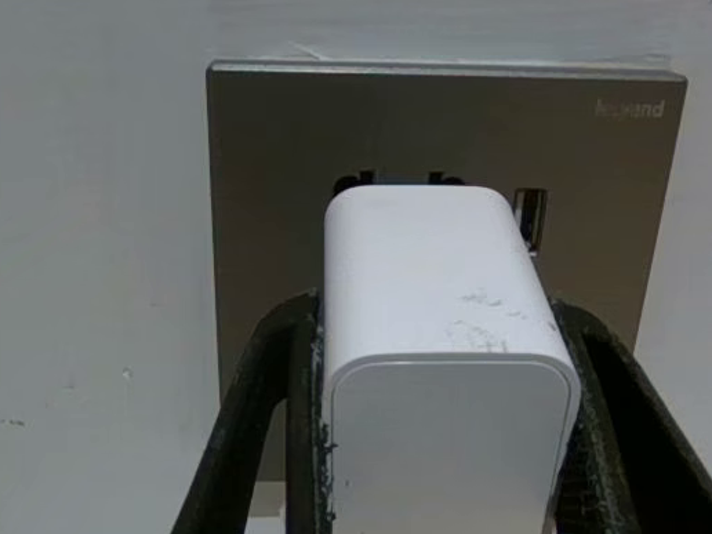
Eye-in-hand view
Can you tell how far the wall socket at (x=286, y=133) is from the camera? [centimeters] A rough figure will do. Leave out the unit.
17
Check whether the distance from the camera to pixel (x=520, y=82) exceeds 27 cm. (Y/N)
N
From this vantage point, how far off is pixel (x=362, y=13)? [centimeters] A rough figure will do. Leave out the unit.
17
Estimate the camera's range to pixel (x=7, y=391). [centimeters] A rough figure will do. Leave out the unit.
20
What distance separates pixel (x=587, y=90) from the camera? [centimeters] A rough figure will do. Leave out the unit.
17
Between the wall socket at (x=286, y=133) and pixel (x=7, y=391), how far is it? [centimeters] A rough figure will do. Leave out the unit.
9
